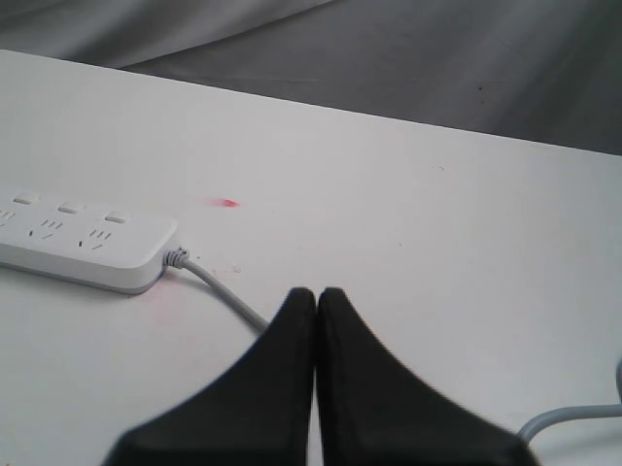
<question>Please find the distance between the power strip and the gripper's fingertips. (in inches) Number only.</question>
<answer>11.6</answer>
